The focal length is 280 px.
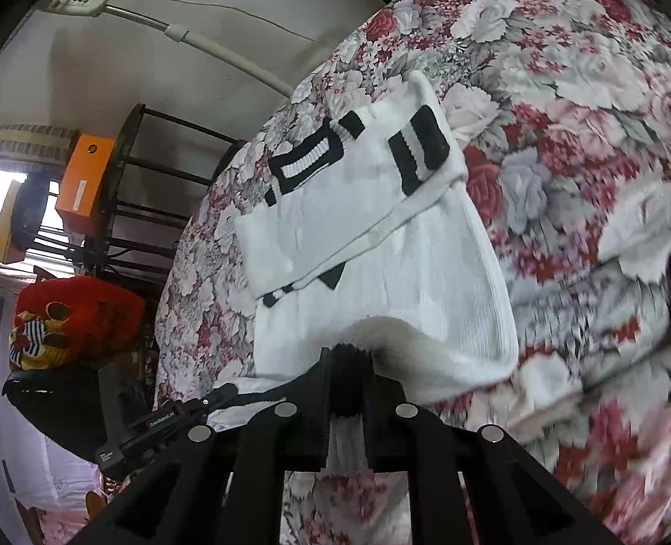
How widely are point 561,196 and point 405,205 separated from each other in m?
0.146

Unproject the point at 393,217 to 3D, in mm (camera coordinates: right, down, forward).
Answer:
(57, -54, 269)

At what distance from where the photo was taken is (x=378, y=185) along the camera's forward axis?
0.289 meters

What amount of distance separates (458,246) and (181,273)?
0.676 m

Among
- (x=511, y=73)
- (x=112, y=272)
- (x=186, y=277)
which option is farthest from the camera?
(x=112, y=272)

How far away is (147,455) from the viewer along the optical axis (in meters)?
0.183

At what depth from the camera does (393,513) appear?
0.137 meters

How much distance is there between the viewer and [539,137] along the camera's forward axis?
164 mm

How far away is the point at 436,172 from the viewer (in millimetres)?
230

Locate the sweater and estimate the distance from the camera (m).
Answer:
(389, 259), 0.264 m

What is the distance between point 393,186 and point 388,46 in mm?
226

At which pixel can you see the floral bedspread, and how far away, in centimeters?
[571,158], 14.2 centimeters

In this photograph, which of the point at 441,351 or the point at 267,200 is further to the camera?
the point at 267,200

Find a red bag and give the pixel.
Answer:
[75, 322]

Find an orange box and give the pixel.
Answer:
[85, 182]

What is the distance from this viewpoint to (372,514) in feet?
0.484

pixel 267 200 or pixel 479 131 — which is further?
pixel 267 200

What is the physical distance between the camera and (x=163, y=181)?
1.022 metres

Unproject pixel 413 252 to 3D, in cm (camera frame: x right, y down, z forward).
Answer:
(6.9, -1.8, 24.3)

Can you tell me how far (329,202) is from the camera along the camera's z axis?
0.338 m

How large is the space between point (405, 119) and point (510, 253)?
7.31 inches
